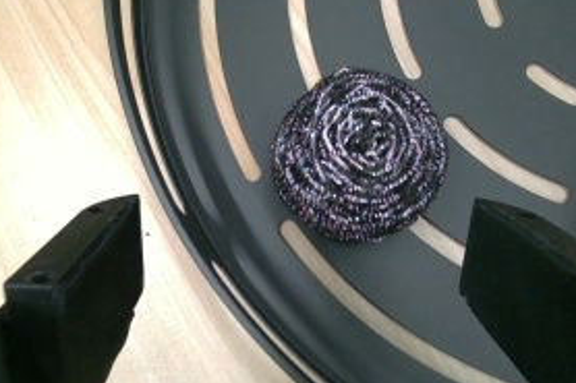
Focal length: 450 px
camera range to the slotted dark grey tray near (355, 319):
18.0cm
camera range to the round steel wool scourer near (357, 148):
15.0cm
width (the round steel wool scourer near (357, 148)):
5.6cm
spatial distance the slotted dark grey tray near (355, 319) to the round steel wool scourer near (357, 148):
7.3cm
